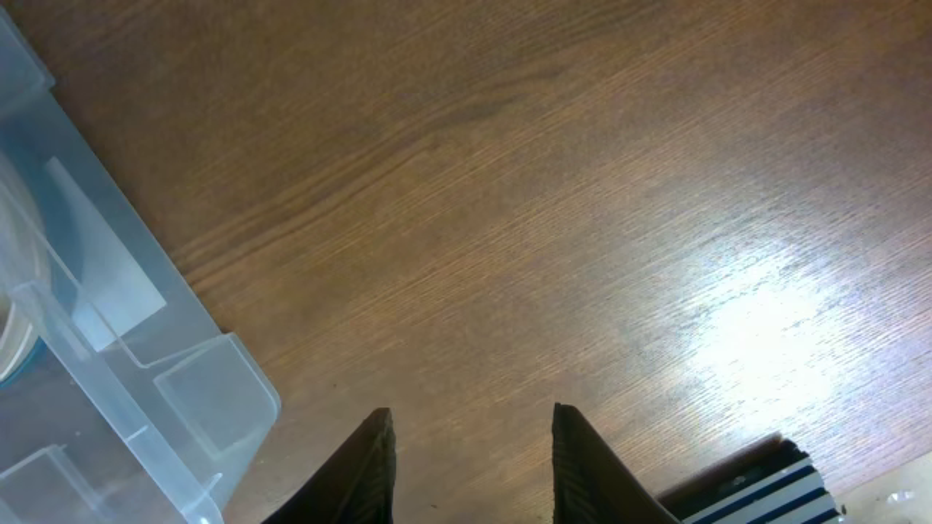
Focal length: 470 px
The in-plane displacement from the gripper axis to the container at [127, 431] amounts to 0.154 meters left and 0.090 meters down.
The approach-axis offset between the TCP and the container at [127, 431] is 0.090 meters.
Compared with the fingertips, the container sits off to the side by 0.154 meters left.
